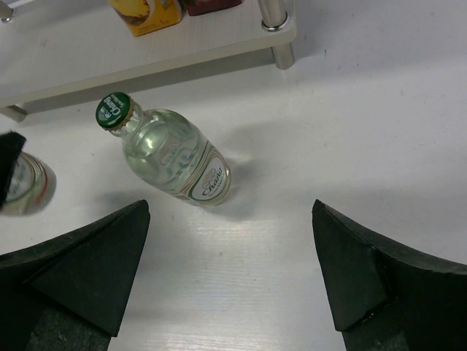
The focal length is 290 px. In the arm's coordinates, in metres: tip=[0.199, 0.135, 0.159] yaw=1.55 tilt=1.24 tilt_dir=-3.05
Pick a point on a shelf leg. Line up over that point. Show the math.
Shelf leg: pixel (274, 14)
Going straight down, the gripper lands at: (285, 241)
Gap right in the picture ≈ 0.015 m (measured in the arm's xy plane; from this camera angle, the point appears left of the landing spot)
Gap up in the picture ≈ 0.213 m
Picture right, in the arm's axes = (cos(yaw), sin(yaw)) = (cos(1.55), sin(1.55)) = (0.021, 1.000)
Picture up, in the arm's axes = (-sin(yaw), cos(yaw)) = (-1.000, 0.021)
Move = gap right × picture right + gap up × picture up = 0.015 × (0.021, 1.000) + 0.213 × (-1.000, 0.021) = (-0.213, 0.019) m
Target = tip + move = (0.199, 0.135) + (-0.213, 0.019) = (-0.014, 0.154) m
Distance to move = √((-0.213)² + 0.019²) = 0.214 m
Already lined up (within 0.02 m)? 0.214 ≥ 0.02, so no
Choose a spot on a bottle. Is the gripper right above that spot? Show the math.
Bottle: pixel (168, 151)
Going straight down, the gripper lands at: (285, 241)
Gap right in the picture ≈ -0.063 m
Gap up in the picture ≈ 0.056 m
Picture right, in the arm's axes = (cos(yaw), sin(yaw)) = (cos(1.55), sin(1.55)) = (0.021, 1.000)
Picture up, in the arm's axes = (-sin(yaw), cos(yaw)) = (-1.000, 0.021)
Move = gap right × picture right + gap up × picture up = -0.063 × (0.021, 1.000) + 0.056 × (-1.000, 0.021) = (-0.057, -0.062) m
Target = tip + move = (0.199, 0.135) + (-0.057, -0.062) = (0.142, 0.073) m
Distance to move = √((-0.057)² + (-0.062)²) = 0.084 m
Lined up (within 0.02 m)? 0.084 ≥ 0.02, so no
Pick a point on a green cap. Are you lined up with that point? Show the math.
Green cap: pixel (115, 107)
Going straight down, the gripper lands at: (285, 241)
Gap right in the picture ≈ -0.075 m
Gap up in the picture ≈ 0.069 m
Picture right, in the arm's axes = (cos(yaw), sin(yaw)) = (cos(1.55), sin(1.55)) = (0.021, 1.000)
Picture up, in the arm's axes = (-sin(yaw), cos(yaw)) = (-1.000, 0.021)
Move = gap right × picture right + gap up × picture up = -0.075 × (0.021, 1.000) + 0.069 × (-1.000, 0.021) = (-0.071, -0.074) m
Target = tip + move = (0.199, 0.135) + (-0.071, -0.074) = (0.128, 0.061) m
Distance to move = √((-0.071)² + (-0.074)²) = 0.103 m
Lined up (within 0.02 m)? 0.103 ≥ 0.02, so no
